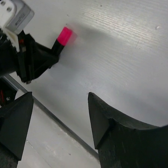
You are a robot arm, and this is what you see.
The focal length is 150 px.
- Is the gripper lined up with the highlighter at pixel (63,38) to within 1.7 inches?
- No.
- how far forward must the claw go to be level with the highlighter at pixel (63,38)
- 18.6 centimetres.
